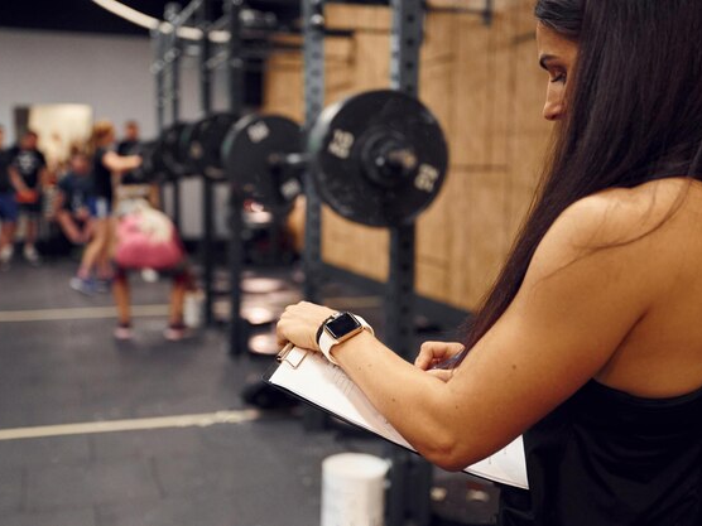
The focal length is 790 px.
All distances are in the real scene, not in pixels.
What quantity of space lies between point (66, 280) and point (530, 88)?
5.02m

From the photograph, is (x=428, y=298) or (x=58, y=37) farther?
(x=58, y=37)

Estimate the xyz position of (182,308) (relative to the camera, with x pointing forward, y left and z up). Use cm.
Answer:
(516, 110, -30)

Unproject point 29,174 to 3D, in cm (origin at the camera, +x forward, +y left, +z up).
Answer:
(842, 343, 94)

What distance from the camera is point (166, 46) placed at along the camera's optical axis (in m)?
7.04

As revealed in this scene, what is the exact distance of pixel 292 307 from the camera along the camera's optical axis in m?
0.97

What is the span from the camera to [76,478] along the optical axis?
278 cm

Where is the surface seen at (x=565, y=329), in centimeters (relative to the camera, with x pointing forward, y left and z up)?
(71, -19, -6)

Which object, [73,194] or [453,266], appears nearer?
[453,266]

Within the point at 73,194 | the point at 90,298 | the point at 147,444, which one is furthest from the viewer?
the point at 73,194

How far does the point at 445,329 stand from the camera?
5.36 m

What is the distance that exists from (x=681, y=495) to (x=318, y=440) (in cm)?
251

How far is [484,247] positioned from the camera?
4.98 m

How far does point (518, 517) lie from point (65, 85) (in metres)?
9.97

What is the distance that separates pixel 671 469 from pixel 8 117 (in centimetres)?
1013

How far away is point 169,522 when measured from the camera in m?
2.47

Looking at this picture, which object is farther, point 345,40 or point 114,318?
point 345,40

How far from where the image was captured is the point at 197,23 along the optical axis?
534 cm

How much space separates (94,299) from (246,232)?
254 cm

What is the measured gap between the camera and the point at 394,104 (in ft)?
7.15

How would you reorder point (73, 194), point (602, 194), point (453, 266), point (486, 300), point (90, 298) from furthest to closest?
point (73, 194) → point (90, 298) → point (453, 266) → point (486, 300) → point (602, 194)

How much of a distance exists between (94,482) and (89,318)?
122 inches

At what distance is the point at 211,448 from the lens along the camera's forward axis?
309 centimetres
